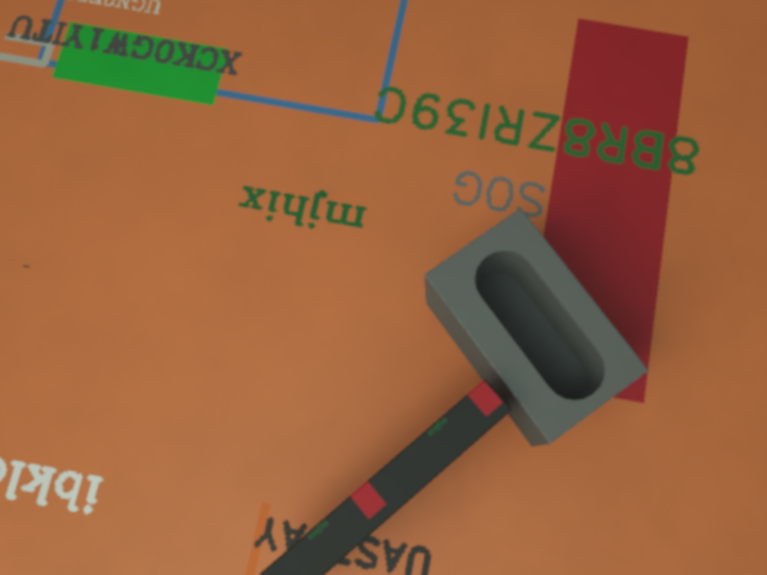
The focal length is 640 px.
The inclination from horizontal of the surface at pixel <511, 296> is 0 deg.
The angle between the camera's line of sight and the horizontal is 74 deg.
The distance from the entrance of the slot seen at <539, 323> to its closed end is 3.1 cm.
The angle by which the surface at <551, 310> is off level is 90 deg.
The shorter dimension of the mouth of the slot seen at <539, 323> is 2.4 cm.
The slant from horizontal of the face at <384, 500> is 0 deg.
